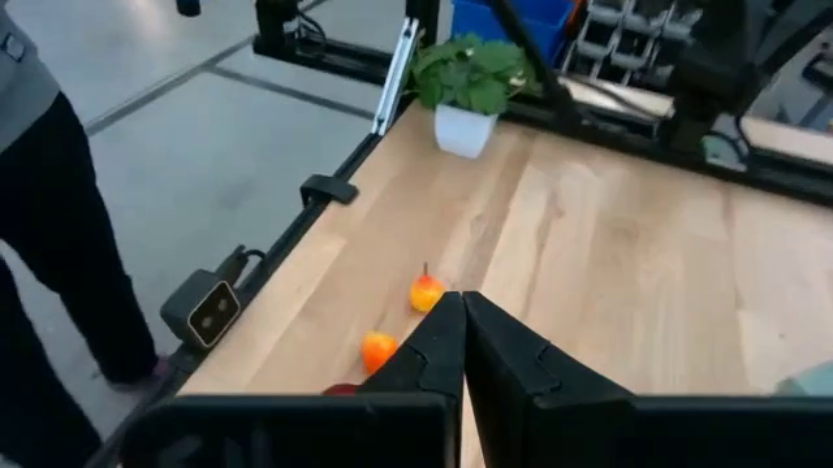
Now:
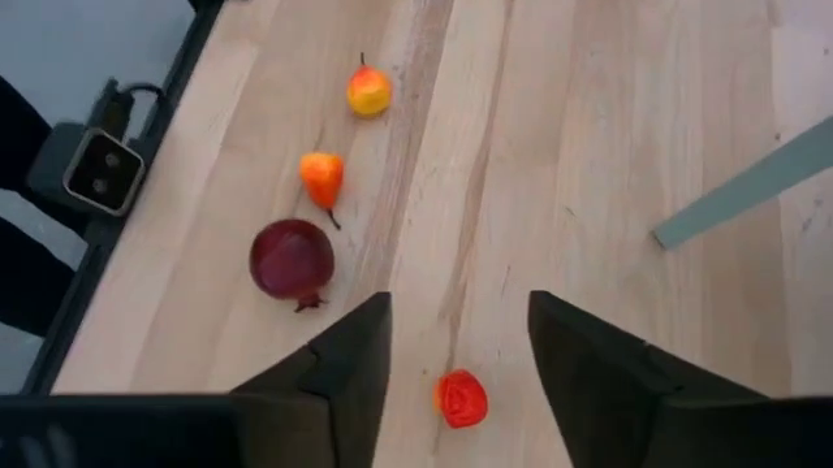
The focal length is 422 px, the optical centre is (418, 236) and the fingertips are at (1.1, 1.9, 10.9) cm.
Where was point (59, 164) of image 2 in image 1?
[190, 301]
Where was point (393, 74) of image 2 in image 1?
[447, 284]
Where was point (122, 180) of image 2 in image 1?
[222, 321]
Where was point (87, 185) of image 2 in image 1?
[199, 320]
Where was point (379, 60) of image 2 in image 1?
[438, 270]
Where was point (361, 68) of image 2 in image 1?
[423, 274]
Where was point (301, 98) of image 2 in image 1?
[371, 286]
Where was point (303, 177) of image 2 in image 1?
[364, 350]
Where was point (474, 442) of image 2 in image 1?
out of view
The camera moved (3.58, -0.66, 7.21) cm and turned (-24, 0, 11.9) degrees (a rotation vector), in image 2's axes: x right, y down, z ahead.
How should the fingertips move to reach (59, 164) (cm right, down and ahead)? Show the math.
Same point in image 1: (190, 301)
Lens distortion: small
With the camera's turn undone = (190, 301) rotated by (24, 0, -11.9) degrees = (190, 169)
Disparity in x = 190 − 59 = 131 px
Pixels from centre = 190 − 418 = -228 px
Depth = (focal length × move right − pixels from centre × move ahead) ÷ disparity = (422 × 3.58 − (-228) × 7.21) ÷ 131 = (1510.76 − (-1643.88)) ÷ 131 = 3154.64 ÷ 131 = 24.1 cm
Right of the camera ≈ -20.9 cm
Down from the camera ≈ -4.2 cm
Offset = (right, down, depth) − fingertips = (-20.9, -4.2, 24.1) − (1.1, 1.9, 10.9) = (-22.0, -6.1, 13.2) cm
Between the fingers? no
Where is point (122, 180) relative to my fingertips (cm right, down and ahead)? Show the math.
Same point in image 1: (222, 321)
Lens distortion: small
With the camera's turn undone = (222, 321) rotated by (24, 0, -11.9) degrees = (228, 182)
Disparity in x = 228 − 122 = 106 px
Pixels from centre = 228 − 418 = -190 px
Depth = (focal length × move right − pixels from centre × move ahead) ÷ disparity = (422 × 3.58 − (-190) × 7.21) ÷ 106 = (1510.76 − (-1369.9)) ÷ 106 = 2880.66 ÷ 106 = 27.2 cm
Right of the camera ≈ -19.3 cm
Down from the camera ≈ -3.7 cm
Offset = (right, down, depth) − fingertips = (-19.3, -3.7, 27.2) − (1.1, 1.9, 10.9) = (-20.4, -5.6, 16.3) cm
Between the fingers? no
